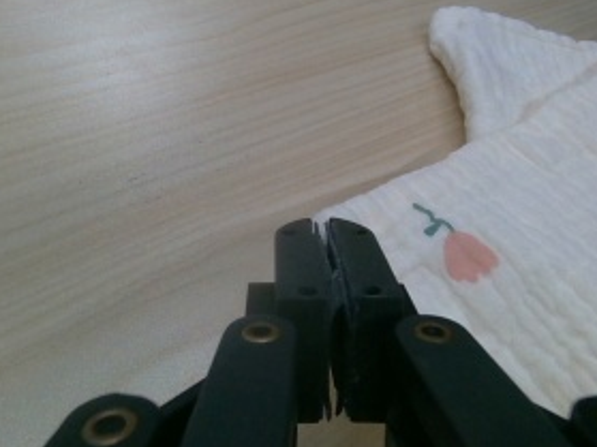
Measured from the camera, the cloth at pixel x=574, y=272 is 16 cm away.
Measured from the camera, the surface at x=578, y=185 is 19 cm away.
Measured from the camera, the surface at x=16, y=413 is 11 cm away.
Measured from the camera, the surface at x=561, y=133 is 20 cm away.
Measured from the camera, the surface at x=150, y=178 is 16 cm away.
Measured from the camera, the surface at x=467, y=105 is 21 cm away.
